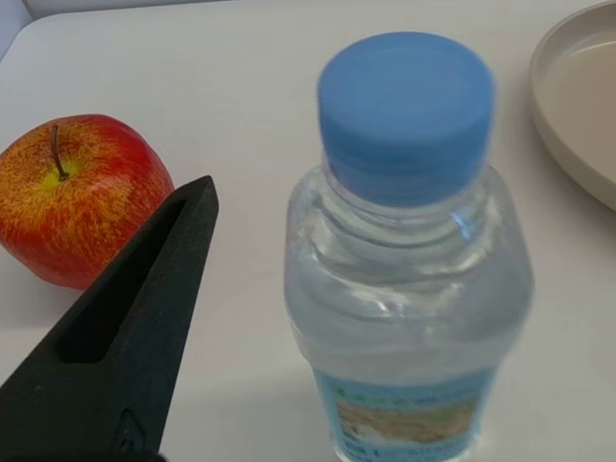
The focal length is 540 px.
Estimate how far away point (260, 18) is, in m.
0.437
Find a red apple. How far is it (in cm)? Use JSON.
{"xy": [76, 183], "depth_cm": 22.9}
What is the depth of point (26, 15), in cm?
45.0
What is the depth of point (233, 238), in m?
0.294
